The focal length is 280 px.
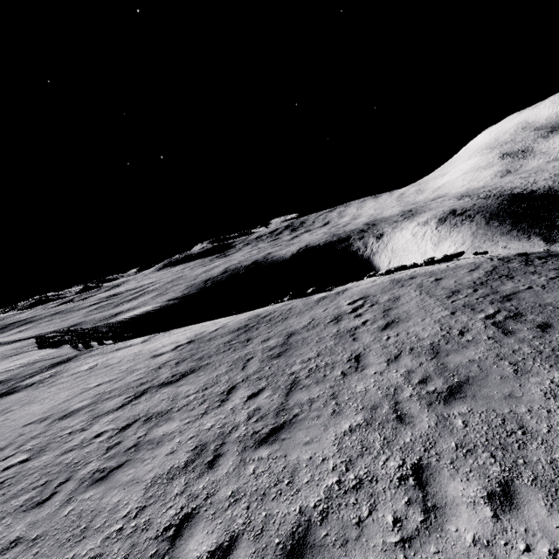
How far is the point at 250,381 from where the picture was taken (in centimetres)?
912

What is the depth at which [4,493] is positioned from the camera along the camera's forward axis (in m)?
7.17

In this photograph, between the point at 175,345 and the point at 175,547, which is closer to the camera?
the point at 175,547

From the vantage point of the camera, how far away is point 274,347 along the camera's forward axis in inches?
444

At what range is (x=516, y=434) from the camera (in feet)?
15.5

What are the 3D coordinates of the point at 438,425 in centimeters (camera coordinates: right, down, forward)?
(303, 279, 534)

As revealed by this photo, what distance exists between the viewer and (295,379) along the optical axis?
8406 mm

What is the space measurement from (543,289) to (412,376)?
6888mm

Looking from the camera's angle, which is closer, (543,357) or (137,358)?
(543,357)

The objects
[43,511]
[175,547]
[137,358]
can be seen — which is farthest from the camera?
[137,358]

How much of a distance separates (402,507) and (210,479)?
142 inches

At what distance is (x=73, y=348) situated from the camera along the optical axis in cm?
2673

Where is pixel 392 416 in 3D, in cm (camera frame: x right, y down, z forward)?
(238, 288, 588)

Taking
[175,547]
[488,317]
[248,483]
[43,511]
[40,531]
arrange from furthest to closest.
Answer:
[488,317]
[43,511]
[40,531]
[248,483]
[175,547]

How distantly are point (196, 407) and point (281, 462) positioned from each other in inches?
154

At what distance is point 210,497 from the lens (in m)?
5.25

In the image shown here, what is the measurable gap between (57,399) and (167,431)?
8724 mm

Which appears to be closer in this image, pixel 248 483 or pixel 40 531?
pixel 248 483

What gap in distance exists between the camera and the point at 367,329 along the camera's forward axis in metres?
10.3

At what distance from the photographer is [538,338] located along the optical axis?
7.11m

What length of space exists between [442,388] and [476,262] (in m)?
11.9

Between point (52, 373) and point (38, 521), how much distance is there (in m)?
14.7

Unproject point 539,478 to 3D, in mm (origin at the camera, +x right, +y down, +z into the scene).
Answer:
(3713, 2840, 3994)
